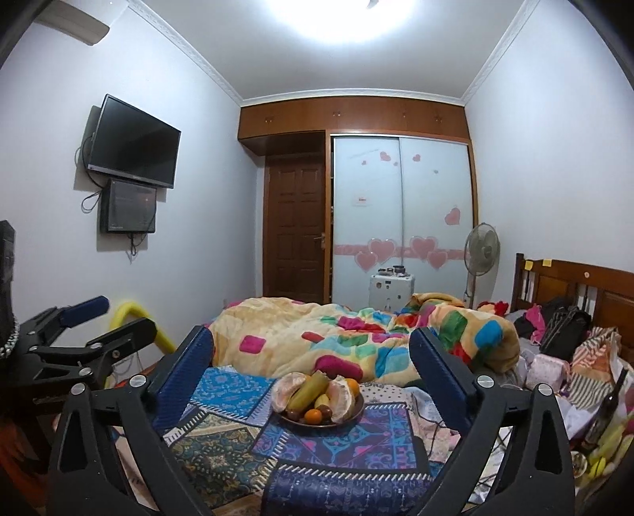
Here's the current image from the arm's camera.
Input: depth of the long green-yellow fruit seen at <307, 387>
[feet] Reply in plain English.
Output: It's roughly 1.5 ft from the lens.
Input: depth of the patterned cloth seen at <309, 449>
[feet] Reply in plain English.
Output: It's roughly 1.1 ft from the lens.
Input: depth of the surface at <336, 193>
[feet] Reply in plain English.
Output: It's roughly 7.7 ft from the lens.
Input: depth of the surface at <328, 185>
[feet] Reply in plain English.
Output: It's roughly 7.6 ft from the lens.
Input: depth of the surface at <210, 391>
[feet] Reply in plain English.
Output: It's roughly 1.6 ft from the lens.
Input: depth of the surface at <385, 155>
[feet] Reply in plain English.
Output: It's roughly 7.2 ft from the lens.
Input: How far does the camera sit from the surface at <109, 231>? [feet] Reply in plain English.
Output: Close to 3.2 ft.
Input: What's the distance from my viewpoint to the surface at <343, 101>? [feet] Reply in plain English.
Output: The camera is 7.2 ft from the surface at <343, 101>.
